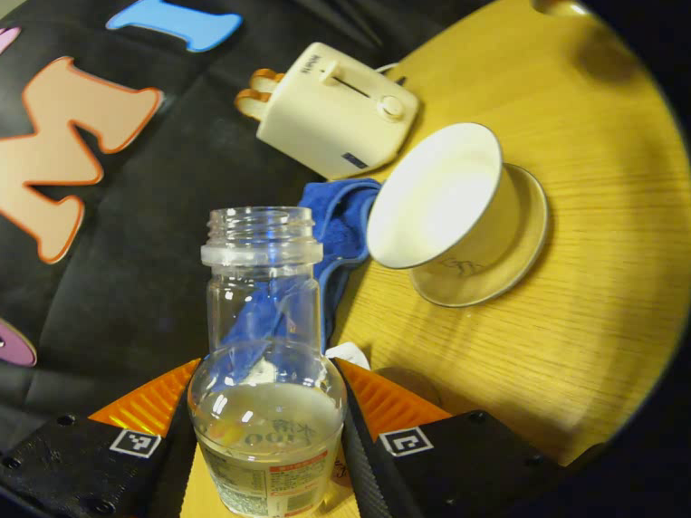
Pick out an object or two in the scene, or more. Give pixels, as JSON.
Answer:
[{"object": "desk", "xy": [593, 273]}, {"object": "water bottle", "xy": [268, 365]}, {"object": "teacup", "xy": [440, 202]}]

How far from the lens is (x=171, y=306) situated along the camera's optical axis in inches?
15.99

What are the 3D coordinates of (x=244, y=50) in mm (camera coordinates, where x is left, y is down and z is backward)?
(149, -432, -373)

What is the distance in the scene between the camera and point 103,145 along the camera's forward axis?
295 mm

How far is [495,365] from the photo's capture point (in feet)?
0.400

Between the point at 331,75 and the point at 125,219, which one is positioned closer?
the point at 331,75

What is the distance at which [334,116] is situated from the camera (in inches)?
11.17

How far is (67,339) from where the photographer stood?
306mm

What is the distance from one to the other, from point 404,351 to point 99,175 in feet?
1.549

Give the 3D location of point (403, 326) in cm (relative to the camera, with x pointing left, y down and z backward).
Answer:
(-4.0, 5.0, -18.7)

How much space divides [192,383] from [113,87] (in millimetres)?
528

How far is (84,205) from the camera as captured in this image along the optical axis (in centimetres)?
29.9

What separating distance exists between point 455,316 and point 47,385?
66.7cm

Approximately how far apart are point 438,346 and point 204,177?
421 mm

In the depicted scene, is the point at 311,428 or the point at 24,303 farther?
the point at 24,303

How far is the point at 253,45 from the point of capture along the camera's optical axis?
1.224 feet

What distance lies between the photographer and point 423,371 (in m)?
0.155
